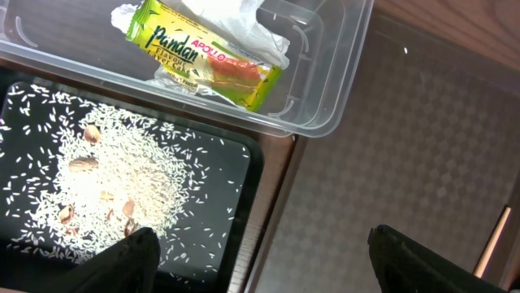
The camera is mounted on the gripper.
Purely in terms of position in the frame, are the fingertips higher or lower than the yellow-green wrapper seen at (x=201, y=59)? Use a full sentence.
In the frame, the fingertips appear lower than the yellow-green wrapper seen at (x=201, y=59).
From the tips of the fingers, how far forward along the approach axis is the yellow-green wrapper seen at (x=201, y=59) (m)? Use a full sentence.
The yellow-green wrapper seen at (x=201, y=59) lies ahead of the gripper tips, along the gripper axis, by 0.186 m.
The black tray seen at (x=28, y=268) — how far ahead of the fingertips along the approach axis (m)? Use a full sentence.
The gripper's remaining advance to be level with the black tray seen at (x=28, y=268) is 0.114 m.
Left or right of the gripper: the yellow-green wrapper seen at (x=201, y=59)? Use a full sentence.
The side of the gripper that the yellow-green wrapper seen at (x=201, y=59) is on is the left.
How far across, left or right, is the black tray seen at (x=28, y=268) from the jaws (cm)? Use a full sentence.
Relative to the jaws, the side-to-side position of the black tray seen at (x=28, y=268) is 23.8 cm to the left.
